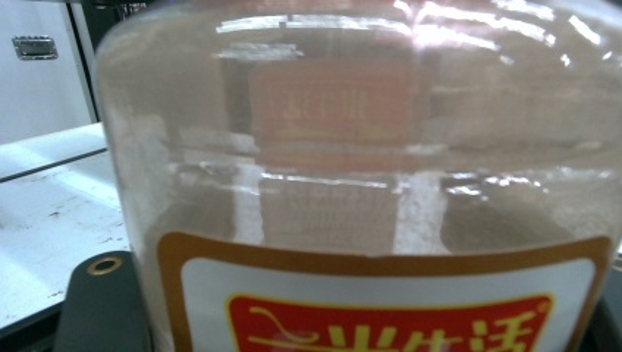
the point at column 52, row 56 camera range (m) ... 1.6
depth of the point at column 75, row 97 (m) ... 1.7
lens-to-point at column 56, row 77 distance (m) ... 1.6
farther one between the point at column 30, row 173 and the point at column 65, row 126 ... point at column 65, row 126
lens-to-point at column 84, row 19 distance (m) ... 1.6
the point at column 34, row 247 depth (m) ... 0.3
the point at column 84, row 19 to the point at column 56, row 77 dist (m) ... 0.3
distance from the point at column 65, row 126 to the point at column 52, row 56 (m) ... 0.4
